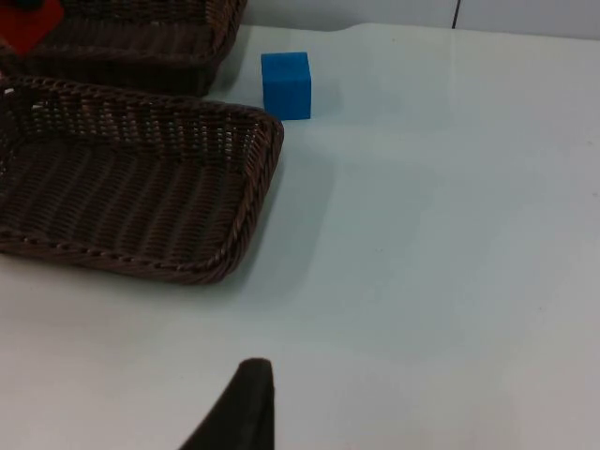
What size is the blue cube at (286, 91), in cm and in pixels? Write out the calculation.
Real span: about 6.6 cm
Edge pixels: (285, 53), (288, 119)
Span in the image = sqrt((288 - 285)^2 + (119 - 53)^2) = 66 px
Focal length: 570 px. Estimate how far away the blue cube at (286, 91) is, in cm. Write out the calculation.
Distance = focal length * real span / span in the image = 570 * 6.6 / 66 = 57.0 cm
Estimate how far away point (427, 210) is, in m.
0.522
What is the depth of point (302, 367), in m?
0.420
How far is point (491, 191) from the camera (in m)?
0.537
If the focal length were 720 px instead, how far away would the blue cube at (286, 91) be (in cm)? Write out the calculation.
Distance = focal length * real span / span in the image = 720 * 6.6 / 66 = 72.0 cm
